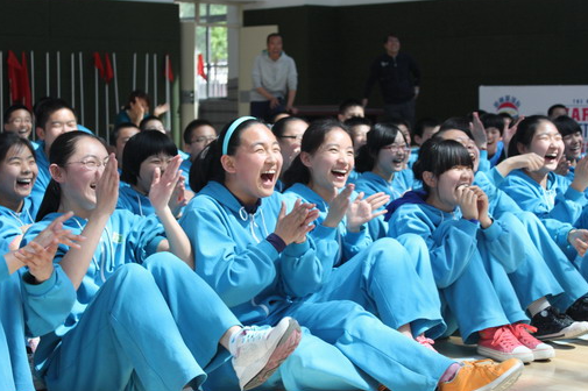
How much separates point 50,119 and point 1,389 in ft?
9.48

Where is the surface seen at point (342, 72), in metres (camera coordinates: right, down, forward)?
(0.66, -1.66, 13.30)

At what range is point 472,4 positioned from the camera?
464 inches

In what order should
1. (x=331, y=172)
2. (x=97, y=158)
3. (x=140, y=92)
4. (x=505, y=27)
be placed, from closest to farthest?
(x=97, y=158)
(x=331, y=172)
(x=140, y=92)
(x=505, y=27)

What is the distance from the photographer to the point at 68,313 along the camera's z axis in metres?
2.69

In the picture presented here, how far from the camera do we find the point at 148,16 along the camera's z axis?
11.6 m

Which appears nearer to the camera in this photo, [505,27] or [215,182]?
[215,182]

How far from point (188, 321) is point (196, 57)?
1003 centimetres

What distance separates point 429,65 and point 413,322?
30.8 feet

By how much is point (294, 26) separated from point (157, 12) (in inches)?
79.0

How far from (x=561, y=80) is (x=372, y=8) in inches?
107

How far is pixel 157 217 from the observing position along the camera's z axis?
321 centimetres

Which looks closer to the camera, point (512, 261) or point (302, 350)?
point (302, 350)

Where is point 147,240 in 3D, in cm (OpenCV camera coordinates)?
(-48, 15, 320)

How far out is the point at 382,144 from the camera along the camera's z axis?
187 inches

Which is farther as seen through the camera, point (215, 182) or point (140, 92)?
point (140, 92)

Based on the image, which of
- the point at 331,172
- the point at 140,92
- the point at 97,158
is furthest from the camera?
the point at 140,92

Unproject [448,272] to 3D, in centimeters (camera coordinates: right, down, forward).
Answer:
(57, 28, 360)

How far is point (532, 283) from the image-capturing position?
3.96m

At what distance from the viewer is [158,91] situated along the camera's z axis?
39.0ft

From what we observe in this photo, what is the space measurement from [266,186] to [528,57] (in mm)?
8908

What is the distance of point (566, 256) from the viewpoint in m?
4.26

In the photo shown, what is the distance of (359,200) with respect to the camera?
11.6 ft
